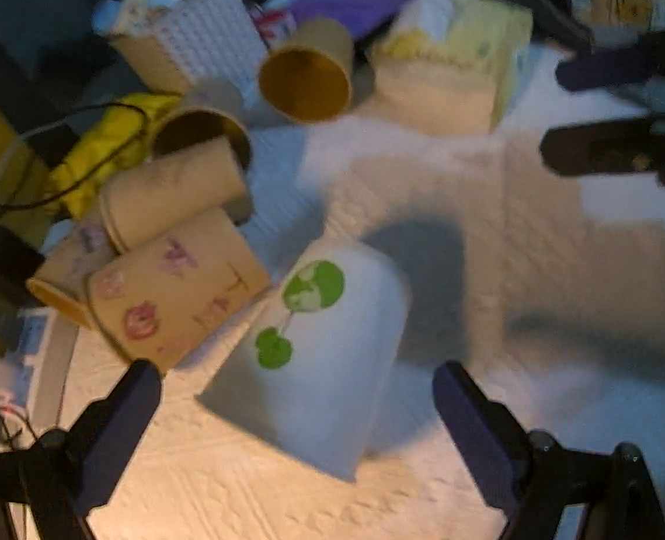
how about pixel (561, 163), is it farther than 0.05 m from the camera
yes

Say how far pixel (206, 16) is from pixel (561, 163). Give it in metres. Use a full sentence.
The 3D distance between pixel (206, 16) and pixel (561, 163) comes to 0.280 m.

What is the depth value of pixel (390, 506)? Give it in metres. Use a full sentence.
As far as I can tell, pixel (390, 506) is 0.131 m from the camera.

In this picture, how far from the camera is pixel (505, 434)? Give it in metres. Use a full sentence.
Along the camera's viewing axis, pixel (505, 434) is 0.076 m out.

From where the camera sits, does pixel (69, 331) lie nearer than pixel (193, 175)?
no

Let me know the depth of pixel (206, 16). Give it in metres. Use a full sentence.
Pixel (206, 16) sits 0.227 m from the camera.

Say the depth of pixel (493, 270). Give it in metres. Use a full sentence.
Relative to the camera, pixel (493, 270) sits at a depth of 0.171 m.

Between pixel (390, 506) and pixel (493, 270), what's the distance? Give it in metres. Use a full sentence.
The distance of pixel (390, 506) from pixel (493, 270) is about 0.123 m.

